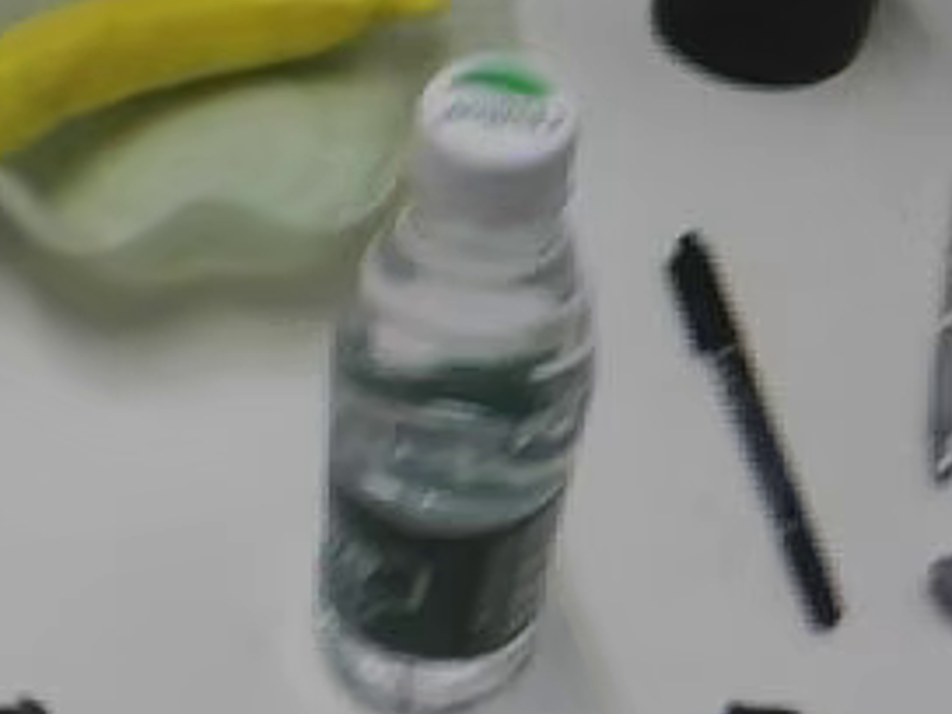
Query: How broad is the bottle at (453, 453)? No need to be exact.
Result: Approximately 6 cm.
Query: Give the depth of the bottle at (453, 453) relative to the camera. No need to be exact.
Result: I'd say 36 cm.
